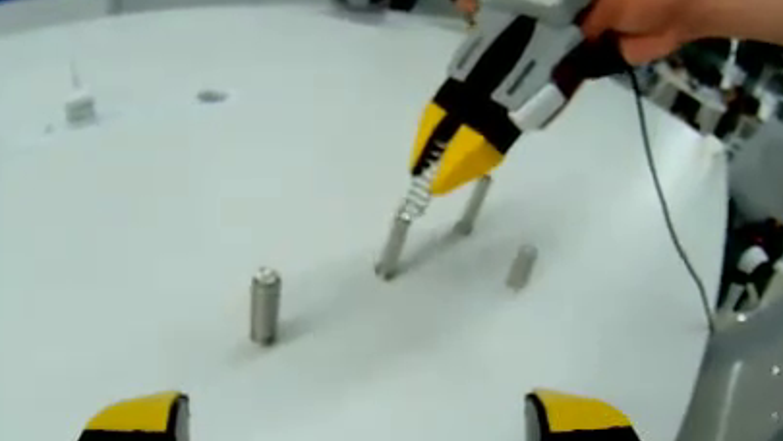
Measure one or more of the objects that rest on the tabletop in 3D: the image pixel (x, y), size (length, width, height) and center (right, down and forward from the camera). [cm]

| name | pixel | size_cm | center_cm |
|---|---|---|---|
| silver metal cylinder | [265, 285] | [1.6, 1.0, 5.6] | [-6.9, 5.2, 21.3] |

